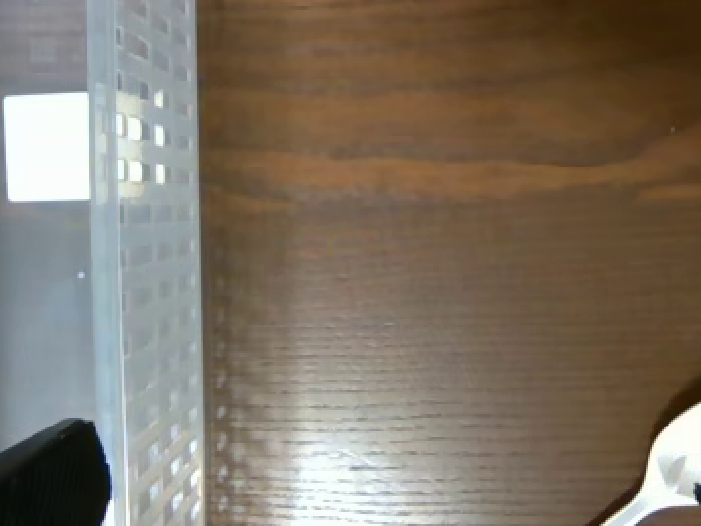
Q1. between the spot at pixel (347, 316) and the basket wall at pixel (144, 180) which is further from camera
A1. spot at pixel (347, 316)

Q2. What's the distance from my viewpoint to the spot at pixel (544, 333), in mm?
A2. 257

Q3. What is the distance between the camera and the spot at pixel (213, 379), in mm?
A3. 281

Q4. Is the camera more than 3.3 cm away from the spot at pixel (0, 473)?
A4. yes

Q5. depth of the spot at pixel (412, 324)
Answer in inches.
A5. 10.4

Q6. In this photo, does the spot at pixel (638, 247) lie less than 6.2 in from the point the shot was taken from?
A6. no

